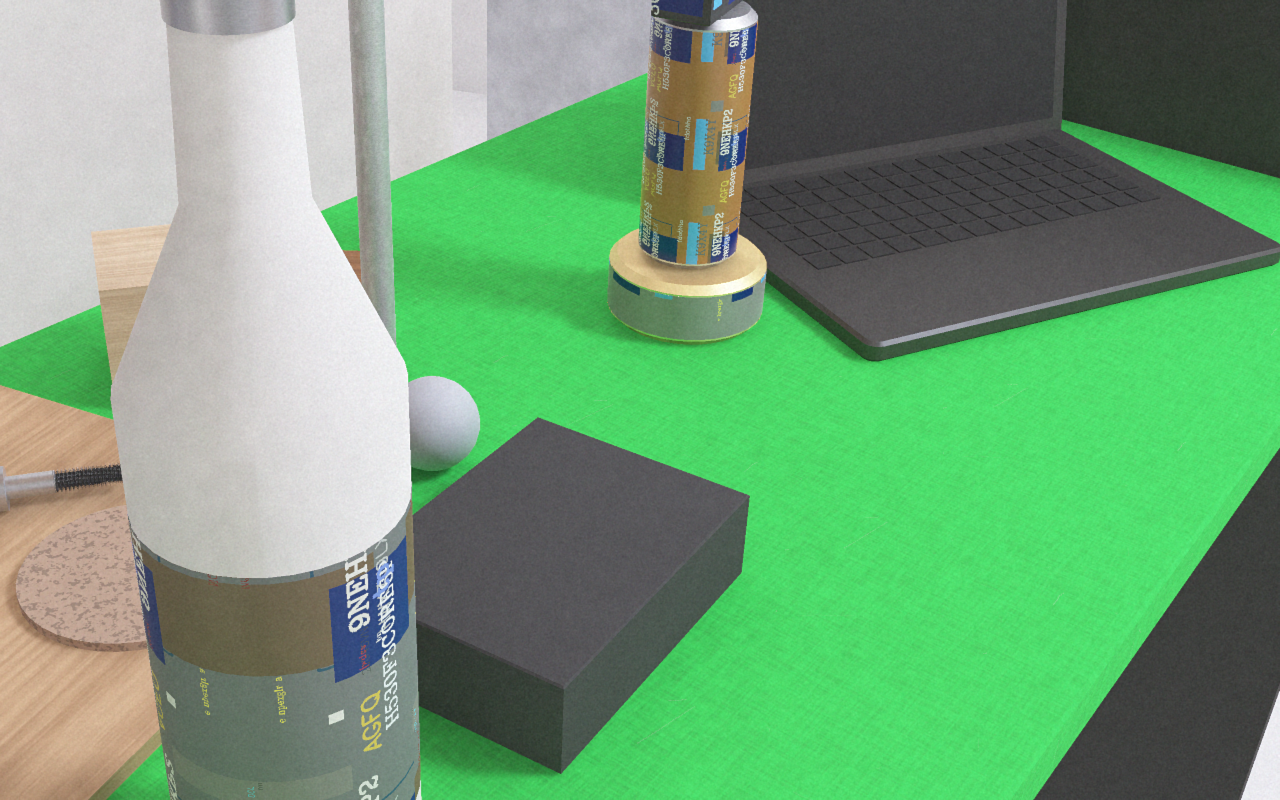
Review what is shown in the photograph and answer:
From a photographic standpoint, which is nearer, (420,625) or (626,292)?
(420,625)

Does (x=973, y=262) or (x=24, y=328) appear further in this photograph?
(x=24, y=328)

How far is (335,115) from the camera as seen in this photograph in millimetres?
1393

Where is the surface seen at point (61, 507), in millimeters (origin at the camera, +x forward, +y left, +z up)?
(651, 245, -45)

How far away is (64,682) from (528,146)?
0.563 m

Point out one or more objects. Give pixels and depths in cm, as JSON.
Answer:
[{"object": "laptop", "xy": [950, 178], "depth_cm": 99.2}, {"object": "box", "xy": [563, 585], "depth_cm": 57.0}]

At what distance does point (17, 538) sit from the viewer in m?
0.632

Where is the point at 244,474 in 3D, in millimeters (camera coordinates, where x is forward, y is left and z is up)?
(375, 96, -18)

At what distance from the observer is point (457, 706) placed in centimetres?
55.7

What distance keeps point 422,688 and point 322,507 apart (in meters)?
0.192

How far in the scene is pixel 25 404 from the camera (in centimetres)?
71.8

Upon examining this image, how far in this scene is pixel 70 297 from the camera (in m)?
1.221

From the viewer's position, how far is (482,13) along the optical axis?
2953 millimetres

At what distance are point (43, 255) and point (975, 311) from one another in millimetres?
733

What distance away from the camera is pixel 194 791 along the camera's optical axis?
1.446 ft

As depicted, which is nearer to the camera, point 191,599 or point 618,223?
point 191,599

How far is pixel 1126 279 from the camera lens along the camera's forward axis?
880 mm

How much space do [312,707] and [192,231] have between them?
0.443 ft
